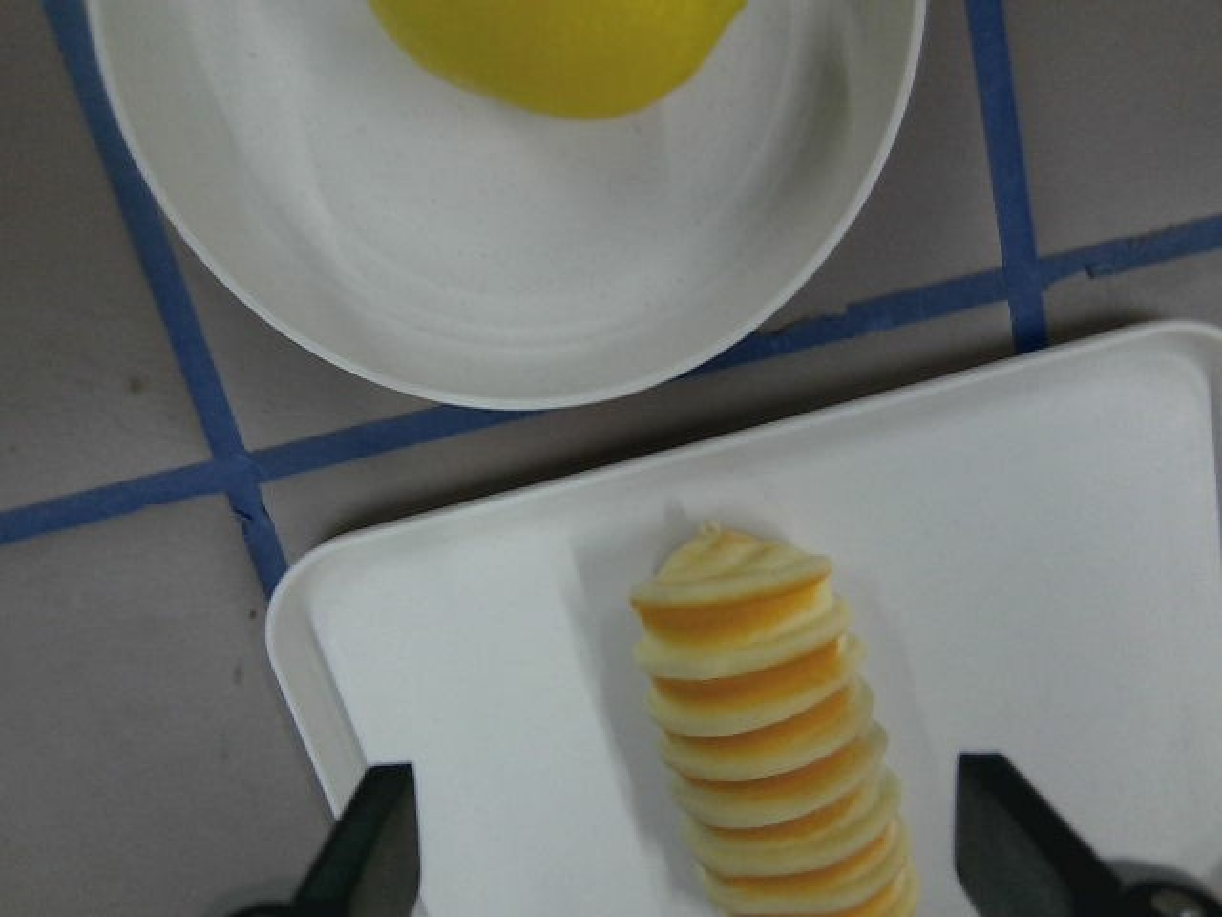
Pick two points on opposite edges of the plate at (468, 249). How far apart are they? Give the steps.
Physical size ≈ 17.4 cm
Edges: (161, 204), (862, 204)
Size in the image = 862 − 161 = 701 px
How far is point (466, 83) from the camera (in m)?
0.204
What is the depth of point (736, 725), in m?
0.244
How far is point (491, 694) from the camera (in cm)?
28.8
